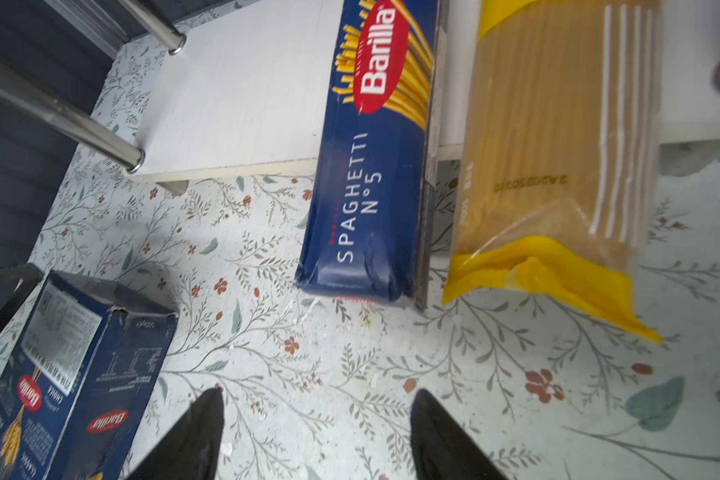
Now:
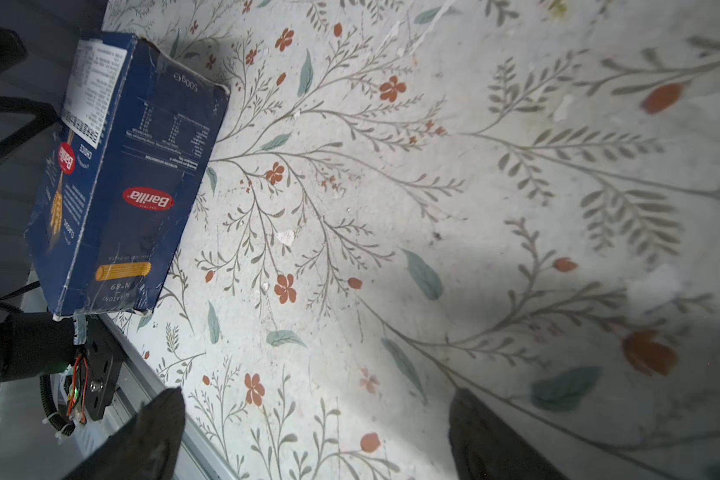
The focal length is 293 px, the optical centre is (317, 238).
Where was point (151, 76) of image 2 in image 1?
[120, 333]
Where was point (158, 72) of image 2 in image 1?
[126, 328]
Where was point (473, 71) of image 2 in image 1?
[333, 346]
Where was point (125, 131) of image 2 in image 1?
[95, 378]
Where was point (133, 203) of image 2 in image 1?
[94, 431]
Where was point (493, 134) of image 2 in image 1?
[345, 389]
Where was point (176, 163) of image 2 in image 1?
[133, 383]
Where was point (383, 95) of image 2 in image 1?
[286, 348]
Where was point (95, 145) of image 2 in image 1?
[66, 392]
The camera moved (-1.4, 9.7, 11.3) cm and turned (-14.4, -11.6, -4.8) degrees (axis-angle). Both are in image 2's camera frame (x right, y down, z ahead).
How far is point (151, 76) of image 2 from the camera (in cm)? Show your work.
Same point in image 1: (120, 333)
Lens distortion: small, but non-square pixels can throw off triangulation
Depth by eye ≈ 19.7 cm
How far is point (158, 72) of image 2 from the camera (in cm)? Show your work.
Same point in image 1: (126, 328)
Lens distortion: small, but non-square pixels can throw off triangulation
Depth by eye ≈ 19.9 cm
